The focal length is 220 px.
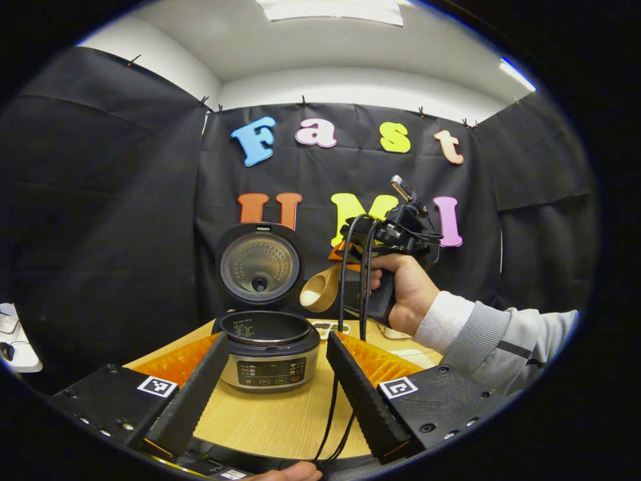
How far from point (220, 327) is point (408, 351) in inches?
21.79

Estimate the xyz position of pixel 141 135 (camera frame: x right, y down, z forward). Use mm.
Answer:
(-774, -556, 589)

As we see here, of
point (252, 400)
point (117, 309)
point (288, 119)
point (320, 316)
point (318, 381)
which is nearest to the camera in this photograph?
point (252, 400)

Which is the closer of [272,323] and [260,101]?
[272,323]

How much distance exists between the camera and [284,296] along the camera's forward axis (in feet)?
1.550

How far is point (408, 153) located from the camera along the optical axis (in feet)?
3.279

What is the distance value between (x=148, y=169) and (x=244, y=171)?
20.13 inches

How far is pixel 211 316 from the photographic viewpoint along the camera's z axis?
93.1cm

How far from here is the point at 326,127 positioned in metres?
1.046

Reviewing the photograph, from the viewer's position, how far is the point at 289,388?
12.47 inches

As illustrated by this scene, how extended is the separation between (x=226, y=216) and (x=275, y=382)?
0.912 metres

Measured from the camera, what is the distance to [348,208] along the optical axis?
39.39 inches

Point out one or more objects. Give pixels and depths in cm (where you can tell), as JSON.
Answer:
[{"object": "grey-and-white sleeve", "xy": [495, 334]}, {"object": "spoon", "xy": [320, 288]}, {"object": "silver-and-black rice cooker", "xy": [269, 354], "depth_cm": 29.4}, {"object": "light wooden table", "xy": [274, 417]}]

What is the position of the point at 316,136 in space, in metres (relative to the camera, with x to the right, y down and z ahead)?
(0.000, -0.644, 1.044)

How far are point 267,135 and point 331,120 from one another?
38.5 cm

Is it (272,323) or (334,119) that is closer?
(272,323)

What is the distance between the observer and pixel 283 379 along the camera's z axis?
0.304 meters

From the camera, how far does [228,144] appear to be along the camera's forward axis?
41.82 inches
